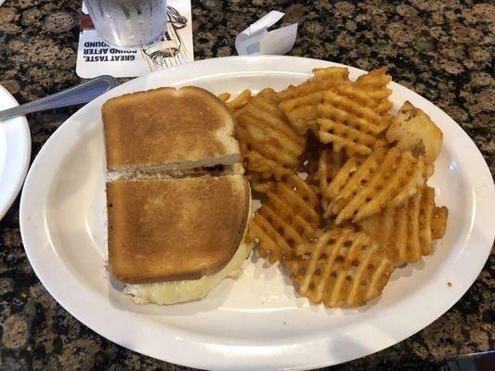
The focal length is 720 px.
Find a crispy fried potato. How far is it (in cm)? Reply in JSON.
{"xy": [340, 268], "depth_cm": 51.0}
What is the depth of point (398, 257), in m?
0.510
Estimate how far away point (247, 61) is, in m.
0.634
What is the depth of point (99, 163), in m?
0.599
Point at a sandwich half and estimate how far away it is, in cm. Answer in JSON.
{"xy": [177, 235], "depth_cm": 51.3}
